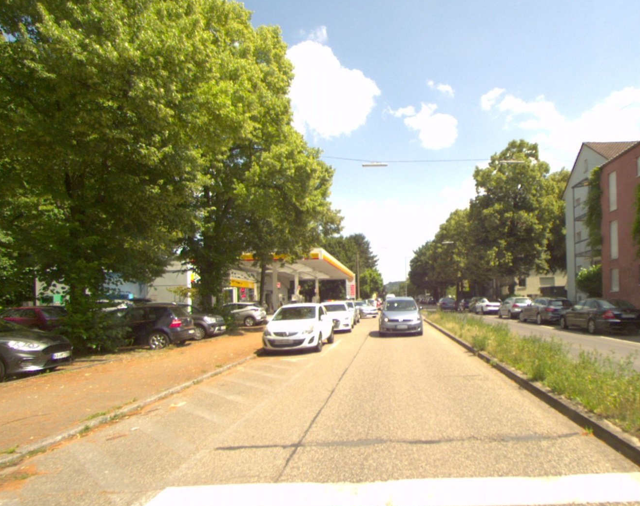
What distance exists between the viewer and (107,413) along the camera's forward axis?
24.0 ft

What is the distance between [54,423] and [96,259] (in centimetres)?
708

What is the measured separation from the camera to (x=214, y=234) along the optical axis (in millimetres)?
22065

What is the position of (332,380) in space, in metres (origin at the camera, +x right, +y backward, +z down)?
(0.32, -8.99, 2.63)

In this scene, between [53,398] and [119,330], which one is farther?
[119,330]

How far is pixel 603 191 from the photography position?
80.5ft

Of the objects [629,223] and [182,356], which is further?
[629,223]

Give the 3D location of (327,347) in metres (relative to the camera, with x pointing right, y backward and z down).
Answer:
(0.38, -15.24, 3.31)

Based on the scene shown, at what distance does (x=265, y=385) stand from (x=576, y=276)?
30.3m

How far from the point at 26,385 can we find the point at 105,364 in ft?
7.02

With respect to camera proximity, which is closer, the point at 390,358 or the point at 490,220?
the point at 390,358

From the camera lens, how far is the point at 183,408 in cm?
757

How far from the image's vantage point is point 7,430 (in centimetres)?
650

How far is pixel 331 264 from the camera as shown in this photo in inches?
2062

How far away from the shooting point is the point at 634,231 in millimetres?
18805

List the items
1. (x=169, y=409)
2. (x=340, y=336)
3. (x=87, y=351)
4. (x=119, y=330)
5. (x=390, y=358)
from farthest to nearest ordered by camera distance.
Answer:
1. (x=340, y=336)
2. (x=119, y=330)
3. (x=87, y=351)
4. (x=390, y=358)
5. (x=169, y=409)

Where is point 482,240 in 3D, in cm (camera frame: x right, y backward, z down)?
(1629, -4211, -124)

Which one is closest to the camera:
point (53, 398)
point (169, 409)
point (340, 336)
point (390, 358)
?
point (169, 409)

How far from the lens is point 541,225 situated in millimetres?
38120

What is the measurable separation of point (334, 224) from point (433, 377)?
1982cm

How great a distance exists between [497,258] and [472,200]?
9073mm

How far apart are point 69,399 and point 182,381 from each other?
2029mm

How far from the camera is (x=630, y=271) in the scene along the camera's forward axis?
70.0 feet
